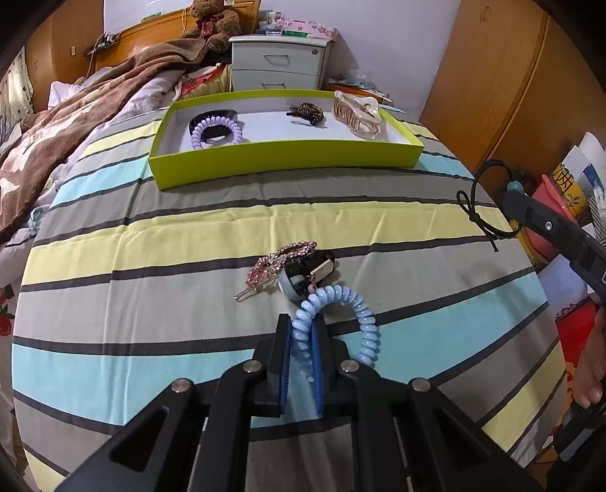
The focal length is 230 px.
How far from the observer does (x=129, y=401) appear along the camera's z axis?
88 millimetres

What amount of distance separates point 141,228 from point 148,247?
0.022 m

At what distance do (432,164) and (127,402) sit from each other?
388 millimetres

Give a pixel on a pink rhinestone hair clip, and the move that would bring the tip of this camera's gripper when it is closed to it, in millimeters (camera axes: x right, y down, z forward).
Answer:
(276, 260), offset (-14, -35, 8)

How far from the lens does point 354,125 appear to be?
0.812 ft

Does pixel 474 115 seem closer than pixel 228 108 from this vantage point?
No

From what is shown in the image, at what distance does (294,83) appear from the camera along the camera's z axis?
76.7 cm

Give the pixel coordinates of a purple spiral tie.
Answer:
[215,130]

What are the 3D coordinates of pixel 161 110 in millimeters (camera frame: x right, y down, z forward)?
(-224, -242, 269)

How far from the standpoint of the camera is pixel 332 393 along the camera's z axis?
7.0cm

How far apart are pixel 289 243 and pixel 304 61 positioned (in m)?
0.940

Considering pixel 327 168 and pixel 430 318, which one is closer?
pixel 430 318

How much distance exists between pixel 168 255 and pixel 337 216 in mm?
128

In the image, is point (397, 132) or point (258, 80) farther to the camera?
point (258, 80)

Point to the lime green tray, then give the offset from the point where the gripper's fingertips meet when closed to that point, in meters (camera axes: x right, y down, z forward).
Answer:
[287,162], offset (-0.010, -0.121, 0.061)

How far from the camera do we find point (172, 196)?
0.169 metres

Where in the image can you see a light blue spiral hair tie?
(363,314)

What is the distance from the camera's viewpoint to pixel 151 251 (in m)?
0.140

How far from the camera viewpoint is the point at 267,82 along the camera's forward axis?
30.41 inches

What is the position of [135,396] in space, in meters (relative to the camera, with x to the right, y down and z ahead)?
(-0.093, 0.077, 0.090)

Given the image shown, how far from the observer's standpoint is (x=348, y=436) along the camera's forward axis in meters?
0.097
